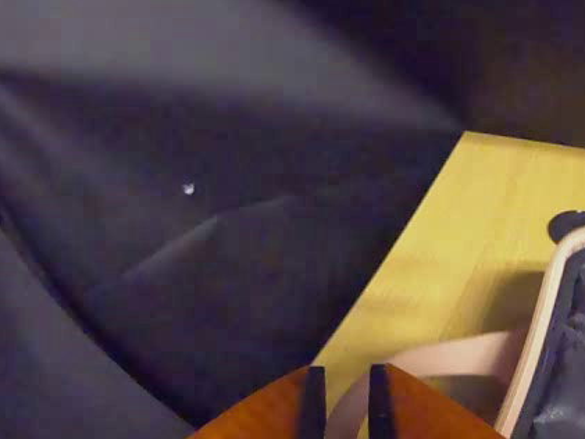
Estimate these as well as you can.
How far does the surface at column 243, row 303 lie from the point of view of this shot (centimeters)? 48.6 cm
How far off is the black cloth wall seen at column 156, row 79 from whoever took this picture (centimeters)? 36.4 cm
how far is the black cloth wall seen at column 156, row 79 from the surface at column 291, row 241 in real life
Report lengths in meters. 0.243 m
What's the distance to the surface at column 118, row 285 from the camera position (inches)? 18.1 in
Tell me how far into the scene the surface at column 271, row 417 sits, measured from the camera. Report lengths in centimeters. 11.2 cm
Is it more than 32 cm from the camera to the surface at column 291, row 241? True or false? true
